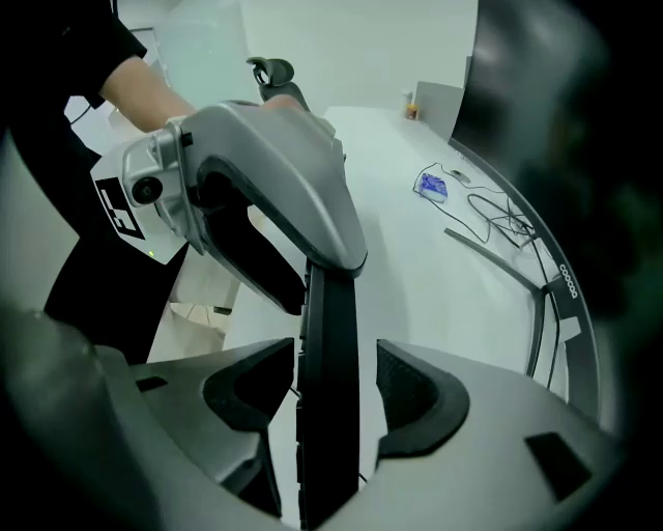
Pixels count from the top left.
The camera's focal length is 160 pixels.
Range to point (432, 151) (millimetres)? 467 millimetres
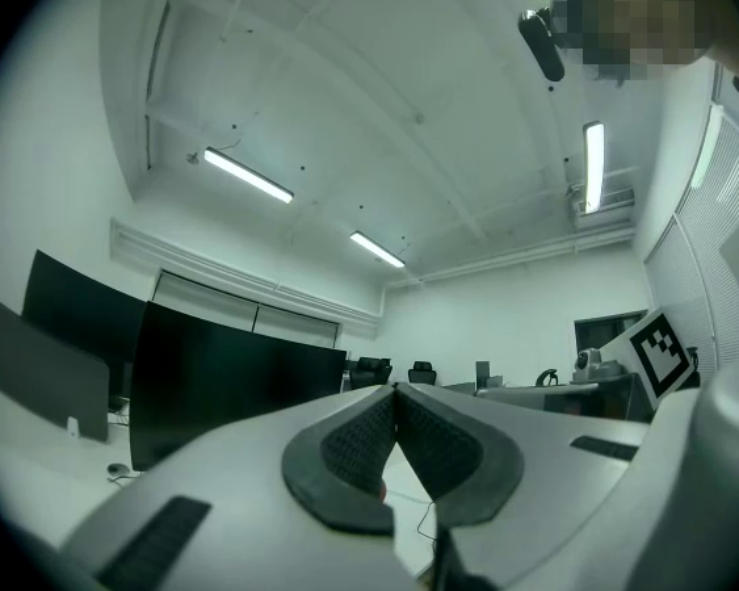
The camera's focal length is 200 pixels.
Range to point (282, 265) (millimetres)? 3537 millimetres
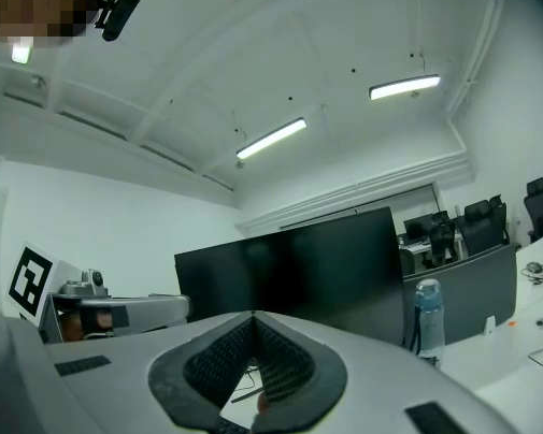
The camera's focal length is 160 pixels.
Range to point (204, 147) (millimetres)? 2950 millimetres
